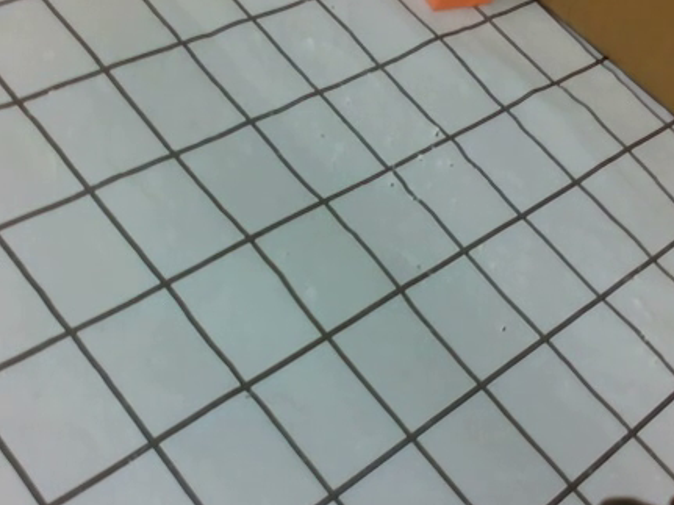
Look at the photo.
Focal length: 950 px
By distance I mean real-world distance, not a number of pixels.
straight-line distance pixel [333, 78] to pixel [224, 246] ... 11 cm
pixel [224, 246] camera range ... 35 cm
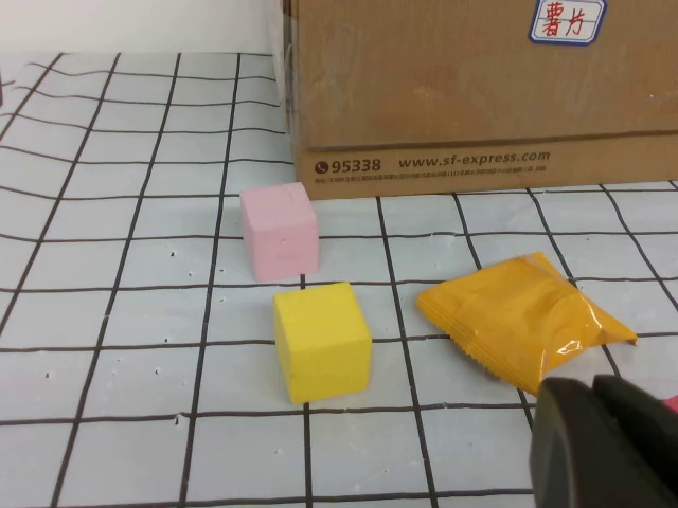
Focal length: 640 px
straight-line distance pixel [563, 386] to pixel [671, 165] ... 36 cm
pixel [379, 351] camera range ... 31 cm
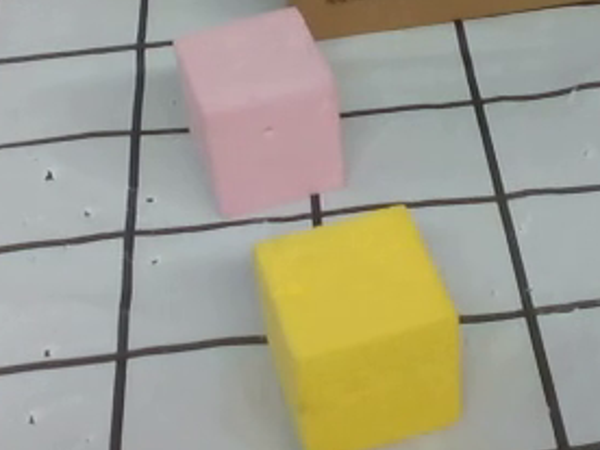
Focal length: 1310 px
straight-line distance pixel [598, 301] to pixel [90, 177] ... 14 cm
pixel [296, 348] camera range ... 26 cm
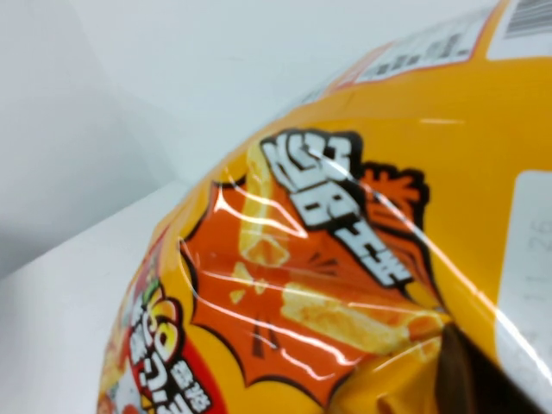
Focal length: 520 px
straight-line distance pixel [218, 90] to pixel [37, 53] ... 47 cm
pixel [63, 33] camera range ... 97 cm
